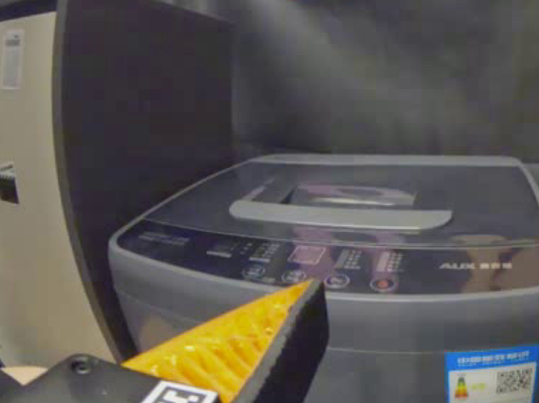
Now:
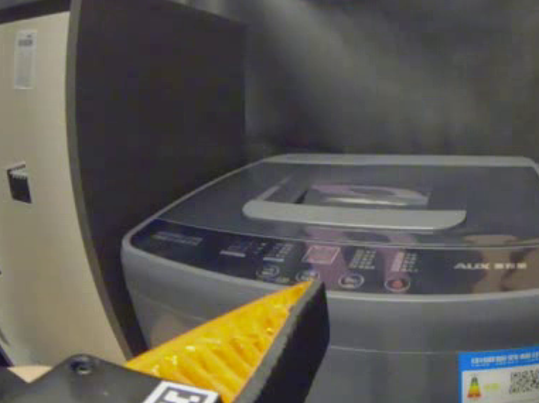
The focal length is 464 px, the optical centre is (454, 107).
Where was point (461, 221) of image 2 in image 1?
[448, 221]
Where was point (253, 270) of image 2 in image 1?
[239, 271]
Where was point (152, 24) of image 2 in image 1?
[138, 24]
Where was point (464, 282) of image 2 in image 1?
[451, 281]
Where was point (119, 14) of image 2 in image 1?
[106, 14]
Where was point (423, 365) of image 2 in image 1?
[412, 365]
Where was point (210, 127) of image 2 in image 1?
[197, 128]
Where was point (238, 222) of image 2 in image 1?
[224, 222]
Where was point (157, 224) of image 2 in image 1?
[143, 224]
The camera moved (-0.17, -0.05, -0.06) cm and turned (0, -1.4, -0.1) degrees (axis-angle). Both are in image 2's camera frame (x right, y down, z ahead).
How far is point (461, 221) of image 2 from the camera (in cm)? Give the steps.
In image 1: (448, 221)
Lens distortion: too large to triangulate
Estimated depth: about 37.7 cm
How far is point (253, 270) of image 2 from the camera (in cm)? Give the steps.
In image 1: (239, 271)
Lens distortion: too large to triangulate
Estimated depth: about 28.9 cm
